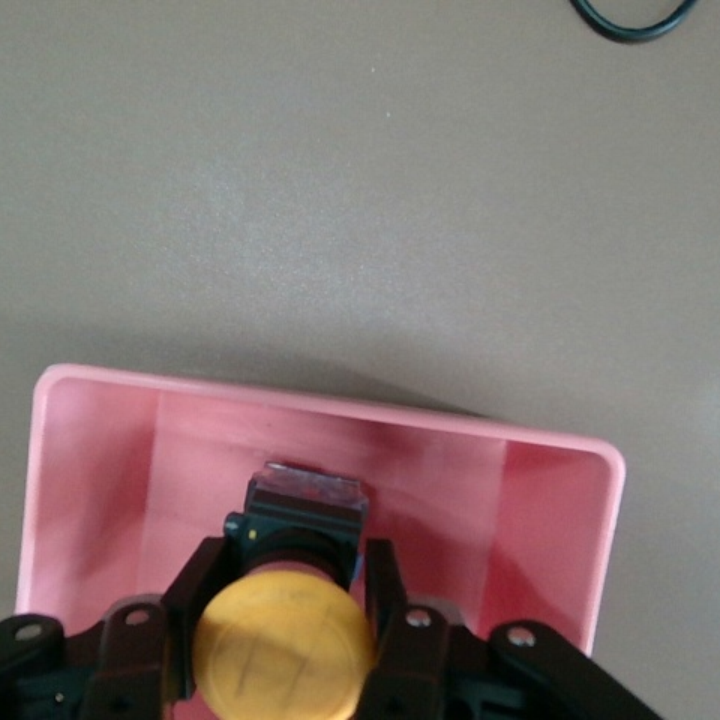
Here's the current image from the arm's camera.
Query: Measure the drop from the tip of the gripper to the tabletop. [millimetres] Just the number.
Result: 49
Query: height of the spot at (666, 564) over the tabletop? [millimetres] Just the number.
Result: 0
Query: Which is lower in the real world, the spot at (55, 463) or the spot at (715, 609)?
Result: spot at (715, 609)
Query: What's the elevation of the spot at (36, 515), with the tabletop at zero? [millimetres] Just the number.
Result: 72
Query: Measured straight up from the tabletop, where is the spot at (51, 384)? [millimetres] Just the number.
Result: 73
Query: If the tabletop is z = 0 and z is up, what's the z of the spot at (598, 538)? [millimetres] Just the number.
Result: 68
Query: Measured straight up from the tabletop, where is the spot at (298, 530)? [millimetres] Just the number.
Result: 55
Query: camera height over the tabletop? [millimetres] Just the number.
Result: 208
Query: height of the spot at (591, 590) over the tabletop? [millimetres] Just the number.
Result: 69
